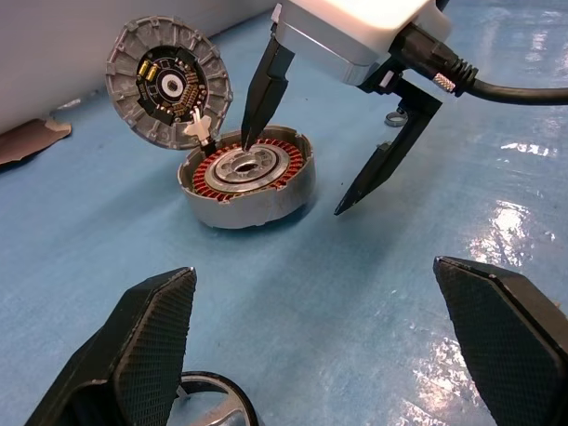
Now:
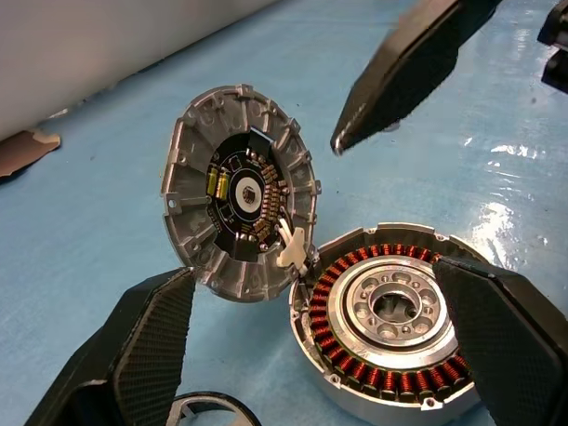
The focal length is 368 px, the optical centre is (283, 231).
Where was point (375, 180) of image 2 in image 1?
hidden
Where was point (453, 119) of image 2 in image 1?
[463, 116]
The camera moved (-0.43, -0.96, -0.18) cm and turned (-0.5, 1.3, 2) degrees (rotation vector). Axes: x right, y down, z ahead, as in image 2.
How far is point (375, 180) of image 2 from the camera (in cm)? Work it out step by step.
In image 1: hidden, so can't triangulate
Depth ≈ 27.3 cm
